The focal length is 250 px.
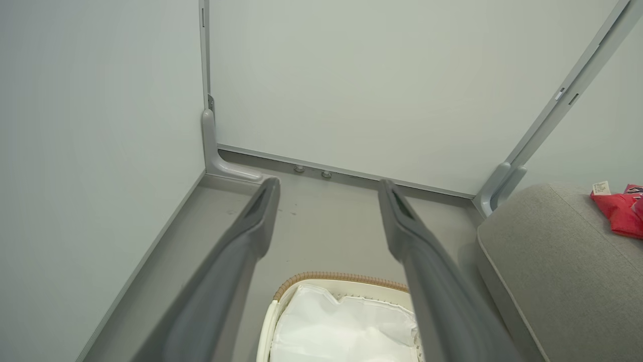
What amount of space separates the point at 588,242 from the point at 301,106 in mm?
687

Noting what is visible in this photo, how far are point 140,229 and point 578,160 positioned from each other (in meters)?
1.24

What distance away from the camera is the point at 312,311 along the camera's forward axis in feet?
1.44

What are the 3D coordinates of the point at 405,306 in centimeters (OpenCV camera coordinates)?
(16.0, 25.6, 46.0)

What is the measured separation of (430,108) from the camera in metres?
0.70

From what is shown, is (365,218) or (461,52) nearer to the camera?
(461,52)

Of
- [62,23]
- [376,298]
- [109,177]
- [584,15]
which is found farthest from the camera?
[584,15]

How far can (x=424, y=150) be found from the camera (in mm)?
779

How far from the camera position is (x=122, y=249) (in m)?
0.38

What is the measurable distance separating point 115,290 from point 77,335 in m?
0.08

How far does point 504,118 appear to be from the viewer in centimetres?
71.1

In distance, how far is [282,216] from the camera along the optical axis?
70.7 cm

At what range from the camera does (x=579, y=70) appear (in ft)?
2.06

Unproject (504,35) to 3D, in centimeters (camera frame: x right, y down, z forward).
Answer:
(45.1, -33.7, 58.3)

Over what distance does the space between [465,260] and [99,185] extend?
87.1 cm

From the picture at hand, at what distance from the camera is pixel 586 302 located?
0.39m

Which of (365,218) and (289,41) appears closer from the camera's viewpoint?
(289,41)

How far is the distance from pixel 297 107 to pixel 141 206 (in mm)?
448

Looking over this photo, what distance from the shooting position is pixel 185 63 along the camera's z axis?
0.45 m

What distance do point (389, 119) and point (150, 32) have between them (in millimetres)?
586

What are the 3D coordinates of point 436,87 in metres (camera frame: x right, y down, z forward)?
(0.313, -0.232, 0.662)

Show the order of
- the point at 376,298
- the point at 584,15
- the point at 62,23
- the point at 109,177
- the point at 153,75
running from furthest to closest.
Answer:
the point at 584,15, the point at 376,298, the point at 153,75, the point at 109,177, the point at 62,23
